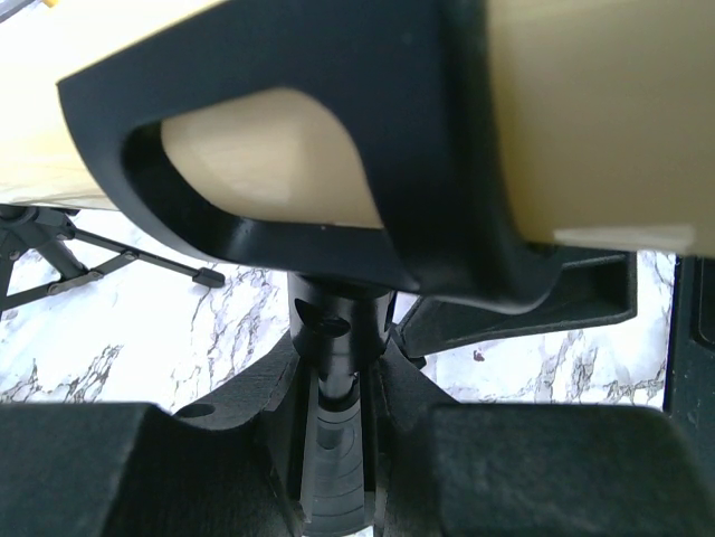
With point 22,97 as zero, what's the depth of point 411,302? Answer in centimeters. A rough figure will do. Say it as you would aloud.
Twenty-seven centimetres.

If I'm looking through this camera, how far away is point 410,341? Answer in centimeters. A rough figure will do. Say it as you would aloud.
Sixteen centimetres.

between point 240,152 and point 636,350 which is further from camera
Point 636,350.

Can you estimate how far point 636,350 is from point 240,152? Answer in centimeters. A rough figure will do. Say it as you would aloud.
Thirty-seven centimetres.

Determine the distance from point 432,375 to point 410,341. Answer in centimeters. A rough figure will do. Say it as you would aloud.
Seventeen centimetres.

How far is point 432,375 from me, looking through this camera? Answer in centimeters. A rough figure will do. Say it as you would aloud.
Thirty-two centimetres.

